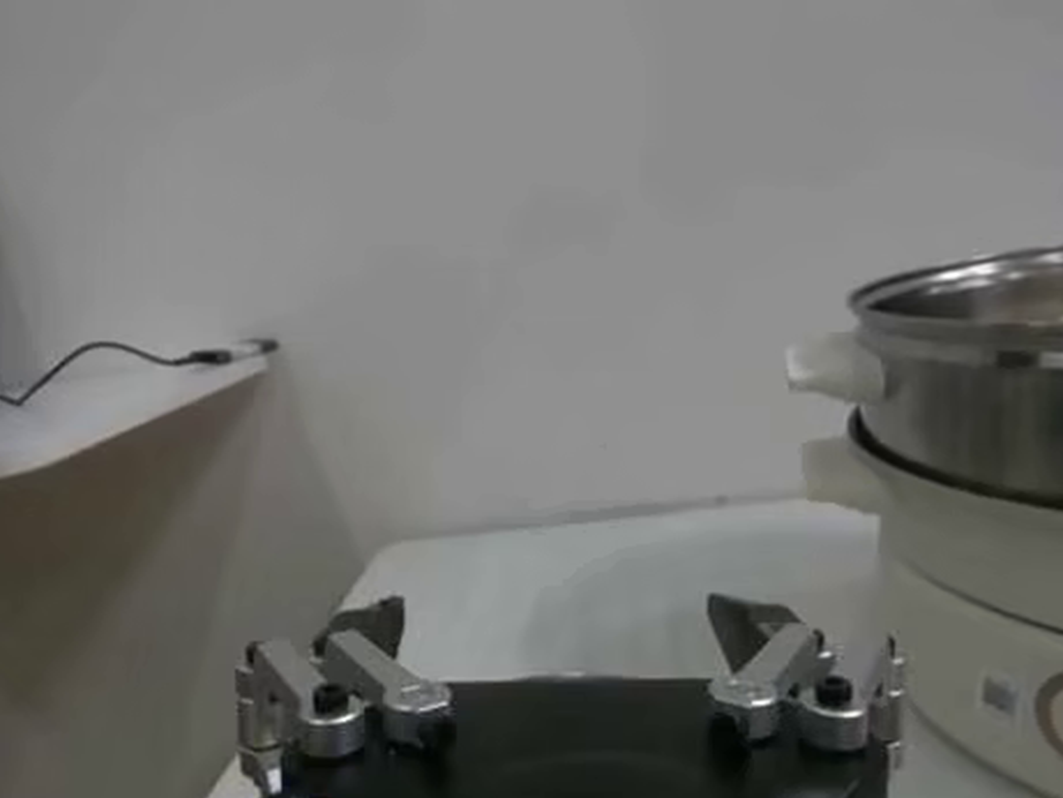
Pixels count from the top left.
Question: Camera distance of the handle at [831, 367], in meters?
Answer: The handle at [831, 367] sits about 0.382 meters away.

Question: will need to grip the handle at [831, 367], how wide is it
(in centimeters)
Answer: roughly 4.4 centimeters

